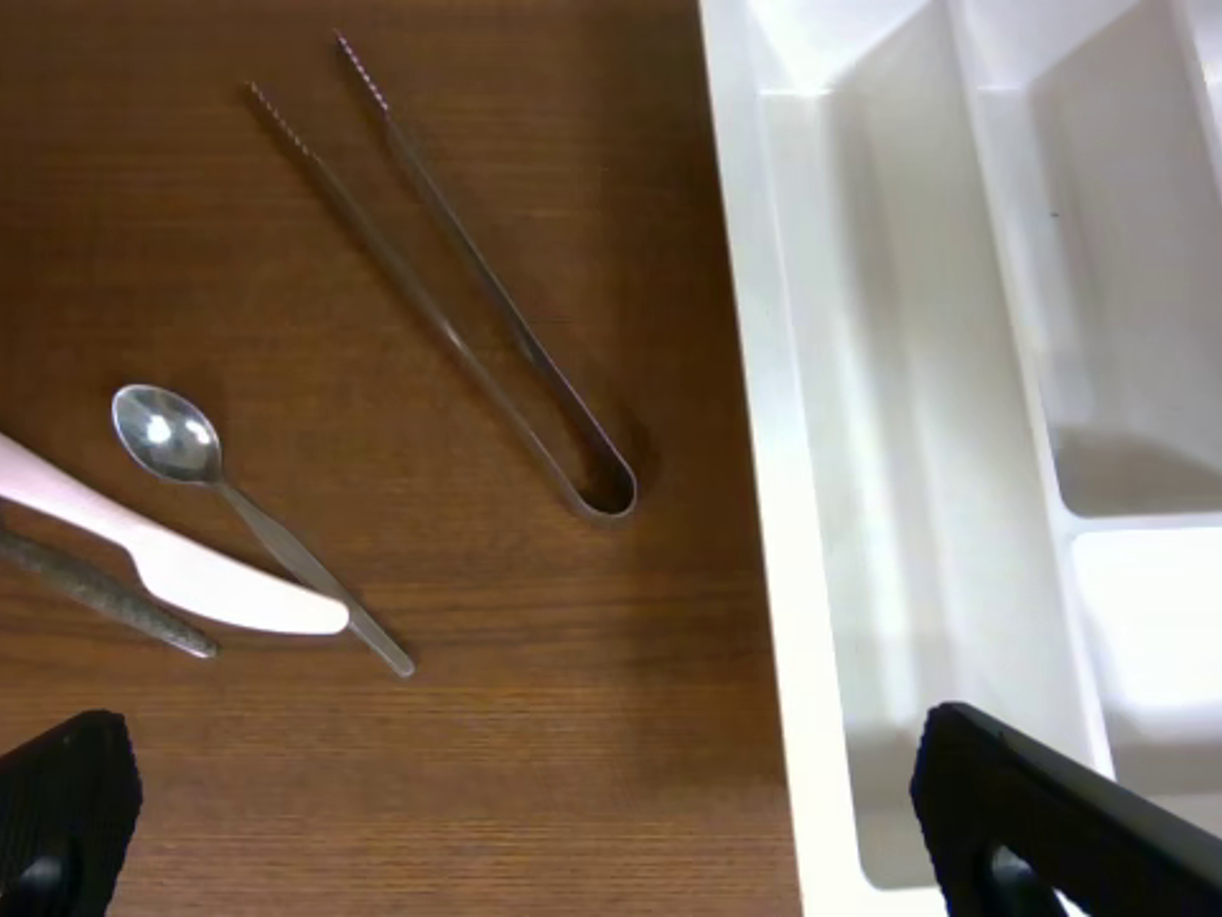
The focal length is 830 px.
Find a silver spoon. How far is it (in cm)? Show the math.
Position in the image: (164, 431)
Edges: (122, 390), (408, 676)
Size in the image = √((408 − 122)² + (676 − 390)²) = 404 px
Real size ≈ 13.9 cm
Distance = focal length × real size / size in the image = 830 × 13.9 / 404 = 28.6 cm
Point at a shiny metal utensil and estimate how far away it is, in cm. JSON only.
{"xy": [607, 508], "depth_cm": 29.9}
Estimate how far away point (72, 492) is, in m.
0.292
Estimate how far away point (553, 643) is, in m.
0.288
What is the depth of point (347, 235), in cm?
32.1
